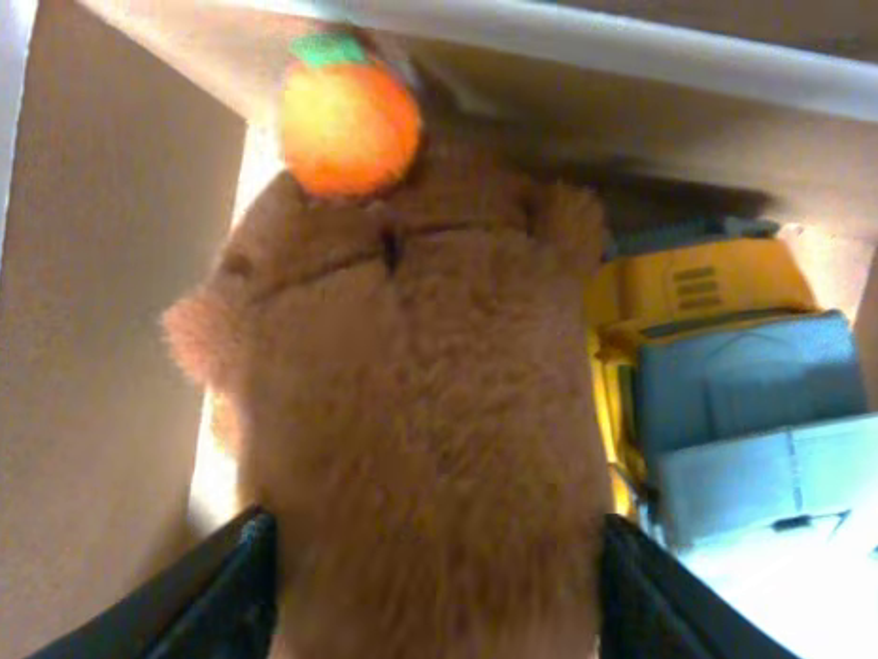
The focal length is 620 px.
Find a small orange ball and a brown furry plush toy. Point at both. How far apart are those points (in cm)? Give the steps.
Small orange ball: at (350, 125), depth: about 8.5 cm
Brown furry plush toy: at (420, 359), depth: about 8.4 cm
Difference in the image plane: about 3.4 cm
Depth difference = 8.5 - 8.4 = 0.1 cm
Straight-line distance = sqrt(difference in the image plane^2 + depth difference^2) = sqrt(3.4^2 + 0.1^2) = 3.4 cm
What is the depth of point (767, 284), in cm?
12.3
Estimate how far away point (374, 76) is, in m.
0.08
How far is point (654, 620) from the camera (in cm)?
7.1
